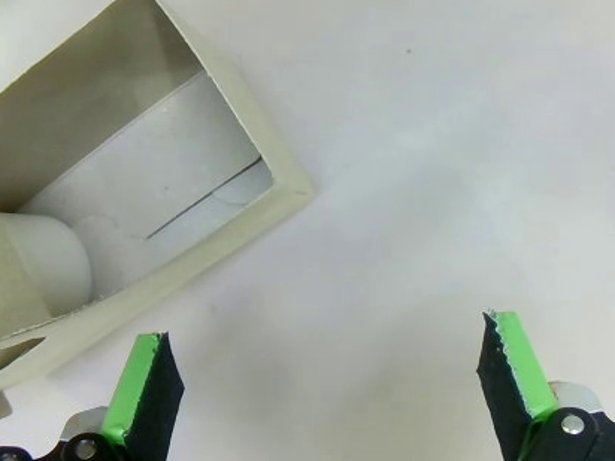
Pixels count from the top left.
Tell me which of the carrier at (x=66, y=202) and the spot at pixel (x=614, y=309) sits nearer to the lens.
spot at pixel (x=614, y=309)
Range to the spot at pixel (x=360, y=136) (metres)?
0.244
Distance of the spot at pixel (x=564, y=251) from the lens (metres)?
0.228
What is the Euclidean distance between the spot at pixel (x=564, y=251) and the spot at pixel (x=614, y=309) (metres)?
0.038
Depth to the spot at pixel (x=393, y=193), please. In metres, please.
0.242
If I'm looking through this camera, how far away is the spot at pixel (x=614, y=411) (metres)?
0.222
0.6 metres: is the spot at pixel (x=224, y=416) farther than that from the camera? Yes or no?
no
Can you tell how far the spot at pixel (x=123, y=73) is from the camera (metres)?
0.211
